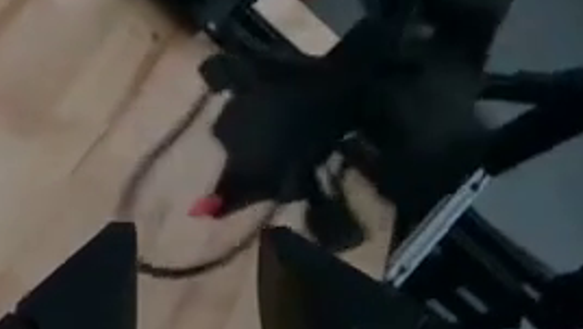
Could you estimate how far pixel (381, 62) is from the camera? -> 470 mm
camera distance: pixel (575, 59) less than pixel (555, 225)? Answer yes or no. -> No
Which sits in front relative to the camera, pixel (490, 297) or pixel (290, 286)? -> Pixel (290, 286)
